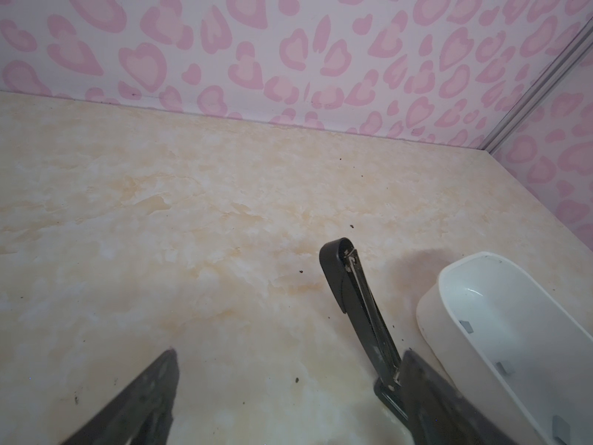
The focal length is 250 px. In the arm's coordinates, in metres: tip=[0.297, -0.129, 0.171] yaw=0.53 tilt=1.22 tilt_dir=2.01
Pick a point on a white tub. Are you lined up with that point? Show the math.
White tub: pixel (554, 376)
Going straight down, the gripper lands at: (237, 423)
Error right in the picture ≈ 0.388 m
Error up in the picture ≈ 0.049 m
Picture right, in the arm's axes = (cos(yaw), sin(yaw)) = (cos(0.53), sin(0.53)) = (0.863, 0.506)
Picture up, in the arm's axes = (-sin(yaw), cos(yaw)) = (-0.506, 0.863)
Move = error right × picture right + error up × picture up = 0.388 × (0.863, 0.506) + 0.049 × (-0.506, 0.863) = (0.310, 0.239) m
Target = tip + move = (0.297, -0.129) + (0.310, 0.239) = (0.607, 0.110) m
Length of the move = √(0.310² + 0.239²) = 0.391 m
Lined up (within 0.02 m)? 0.391 ≥ 0.02, so no
